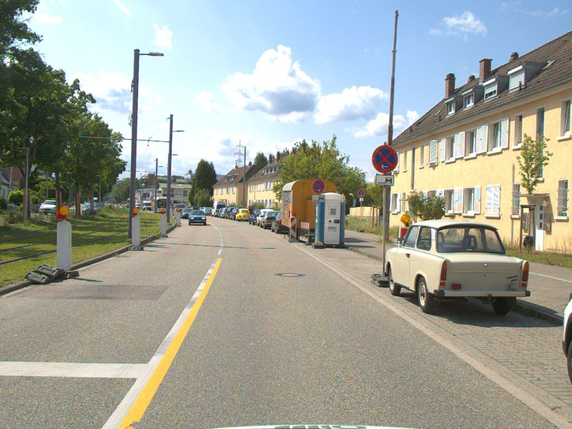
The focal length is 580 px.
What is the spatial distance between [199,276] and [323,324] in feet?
20.6

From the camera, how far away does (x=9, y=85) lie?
29455mm

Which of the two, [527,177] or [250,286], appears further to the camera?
[527,177]

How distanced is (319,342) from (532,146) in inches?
658

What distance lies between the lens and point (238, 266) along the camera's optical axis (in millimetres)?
16320

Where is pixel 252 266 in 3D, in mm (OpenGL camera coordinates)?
(-944, -1410, -16372)

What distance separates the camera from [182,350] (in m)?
6.48

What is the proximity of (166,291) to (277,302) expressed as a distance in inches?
103

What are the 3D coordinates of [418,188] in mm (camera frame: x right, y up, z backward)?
(8786, 1635, -38205)

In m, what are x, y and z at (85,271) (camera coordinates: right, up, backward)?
(-4.90, -1.34, -14.19)

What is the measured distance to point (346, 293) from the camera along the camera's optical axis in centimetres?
1113

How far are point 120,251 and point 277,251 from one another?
231 inches

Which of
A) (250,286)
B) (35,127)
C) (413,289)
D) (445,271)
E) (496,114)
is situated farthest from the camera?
(35,127)

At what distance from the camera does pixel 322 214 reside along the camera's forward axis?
25441 mm

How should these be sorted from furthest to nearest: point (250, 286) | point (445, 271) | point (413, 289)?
point (250, 286) > point (413, 289) > point (445, 271)

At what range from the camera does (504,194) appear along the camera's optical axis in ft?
87.1

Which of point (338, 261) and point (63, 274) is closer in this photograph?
point (63, 274)

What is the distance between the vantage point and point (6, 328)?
7567mm

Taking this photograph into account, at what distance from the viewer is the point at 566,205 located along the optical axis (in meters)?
21.8

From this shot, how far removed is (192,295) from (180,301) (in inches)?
26.6

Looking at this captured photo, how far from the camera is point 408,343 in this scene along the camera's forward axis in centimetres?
692

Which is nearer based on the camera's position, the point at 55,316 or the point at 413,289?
the point at 55,316

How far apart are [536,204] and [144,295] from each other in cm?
1894
